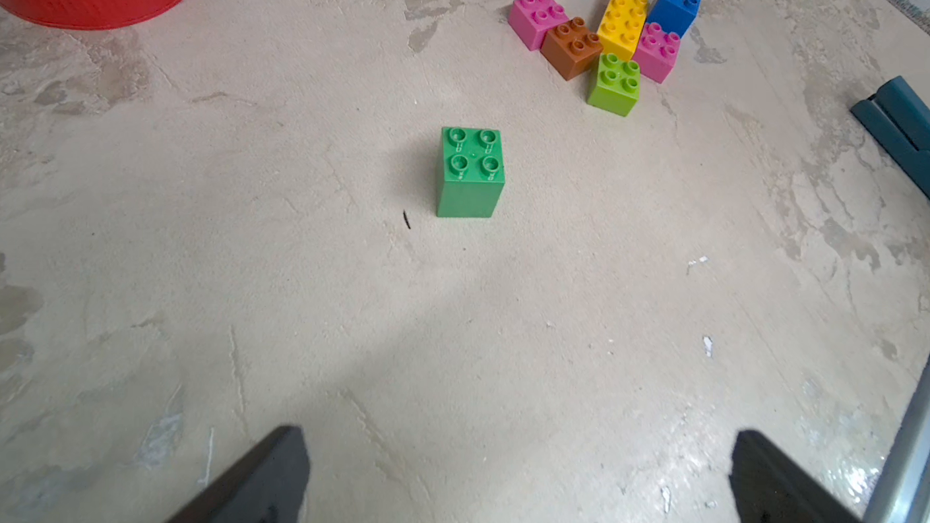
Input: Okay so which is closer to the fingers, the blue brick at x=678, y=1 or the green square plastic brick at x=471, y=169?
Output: the green square plastic brick
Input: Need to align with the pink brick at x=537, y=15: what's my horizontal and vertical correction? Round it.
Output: 0.01 m right; 0.06 m up
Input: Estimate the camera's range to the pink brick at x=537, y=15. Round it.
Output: 0.32 m
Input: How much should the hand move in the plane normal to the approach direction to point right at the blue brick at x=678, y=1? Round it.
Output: 0.12 m right; 0.06 m up
